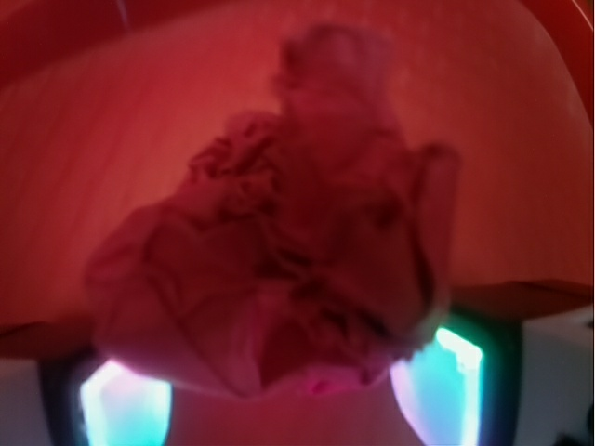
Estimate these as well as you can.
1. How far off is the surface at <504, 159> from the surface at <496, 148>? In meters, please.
0.004 meters
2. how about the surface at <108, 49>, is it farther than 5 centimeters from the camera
yep
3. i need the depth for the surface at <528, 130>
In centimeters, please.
8.9 centimeters
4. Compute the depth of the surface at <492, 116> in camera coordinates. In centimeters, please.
8.8 centimeters
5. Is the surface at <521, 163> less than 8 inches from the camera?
yep
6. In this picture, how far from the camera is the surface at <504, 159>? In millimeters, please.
87 millimeters
